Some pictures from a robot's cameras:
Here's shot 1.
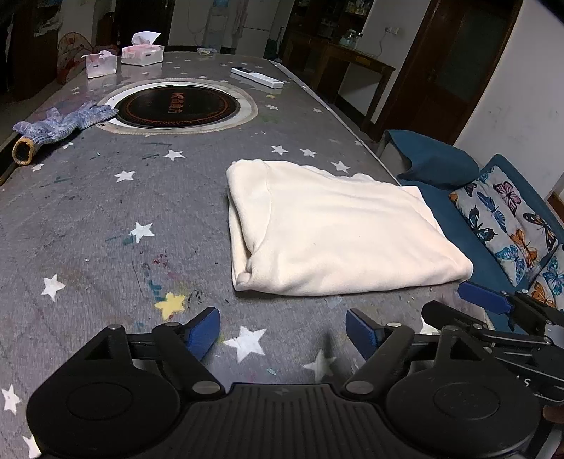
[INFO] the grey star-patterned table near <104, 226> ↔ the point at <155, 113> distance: 27.1 cm.
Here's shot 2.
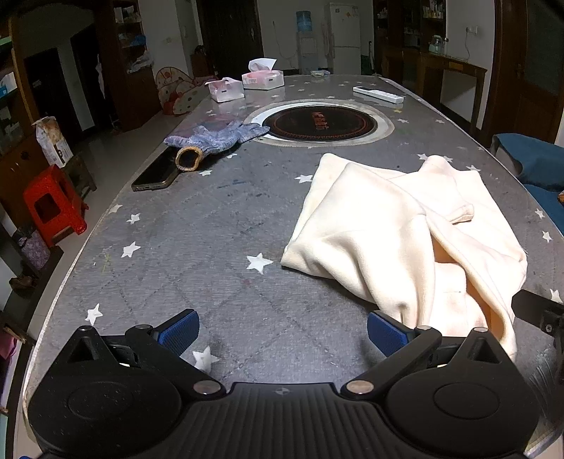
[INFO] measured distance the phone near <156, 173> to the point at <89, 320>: 26.1 cm.
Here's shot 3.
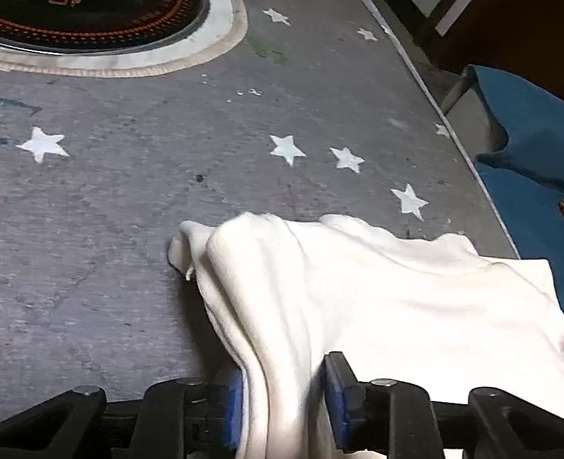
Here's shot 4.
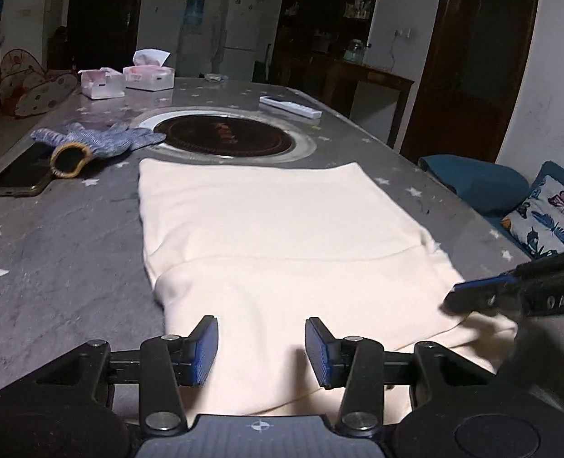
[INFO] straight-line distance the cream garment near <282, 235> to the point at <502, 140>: 208.3 cm.
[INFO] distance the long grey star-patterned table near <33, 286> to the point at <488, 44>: 263.6 cm.
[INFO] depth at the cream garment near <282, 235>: 29.3 cm.
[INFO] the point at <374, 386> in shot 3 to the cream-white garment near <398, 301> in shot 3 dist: 11.5 cm.
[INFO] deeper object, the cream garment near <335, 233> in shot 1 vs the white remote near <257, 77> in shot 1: The white remote.
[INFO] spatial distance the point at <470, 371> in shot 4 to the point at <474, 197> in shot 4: 138.2 cm.
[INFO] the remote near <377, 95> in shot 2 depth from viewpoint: 60.1 cm.
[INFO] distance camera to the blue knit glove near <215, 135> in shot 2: 43.2 cm.
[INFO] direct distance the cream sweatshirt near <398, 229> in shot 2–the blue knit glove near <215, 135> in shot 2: 37.5 cm.
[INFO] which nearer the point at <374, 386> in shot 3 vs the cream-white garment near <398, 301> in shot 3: The point at <374, 386> in shot 3.
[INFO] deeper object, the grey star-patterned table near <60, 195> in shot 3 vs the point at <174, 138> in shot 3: The point at <174, 138> in shot 3.
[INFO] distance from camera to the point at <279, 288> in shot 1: 17.7 cm.
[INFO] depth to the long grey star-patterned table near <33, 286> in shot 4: 18.9 cm.
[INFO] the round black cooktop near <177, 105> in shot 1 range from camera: 41.4 cm.
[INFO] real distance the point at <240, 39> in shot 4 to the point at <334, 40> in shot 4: 138.1 cm.
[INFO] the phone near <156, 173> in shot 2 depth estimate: 38.0 cm.
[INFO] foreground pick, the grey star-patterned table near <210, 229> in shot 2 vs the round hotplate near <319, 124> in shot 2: The grey star-patterned table.
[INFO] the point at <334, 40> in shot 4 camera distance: 334.8 cm.
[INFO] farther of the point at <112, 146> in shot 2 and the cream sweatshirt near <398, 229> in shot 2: The point at <112, 146> in shot 2.
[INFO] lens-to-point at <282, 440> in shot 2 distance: 4.3 cm.
